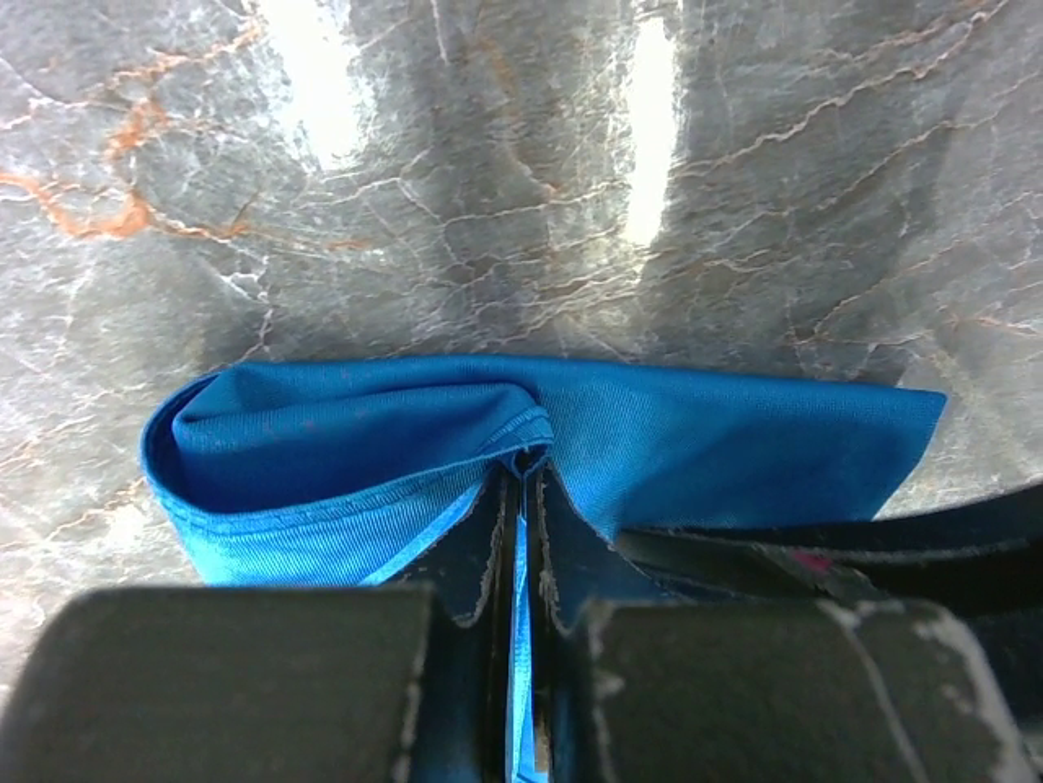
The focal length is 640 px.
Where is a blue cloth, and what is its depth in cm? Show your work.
Pixel: (299, 473)
Endpoints: (151, 480), (923, 449)
Size in the image = √((923 − 151)² + (480 − 449)²) = 773 px
Physical size ≈ 16.6 cm
Depth = focal length × physical size / size in the image = 640 × 16.6 / 773 = 13.7 cm
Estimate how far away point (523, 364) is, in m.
0.129
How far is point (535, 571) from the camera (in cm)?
8.8
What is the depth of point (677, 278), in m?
0.120
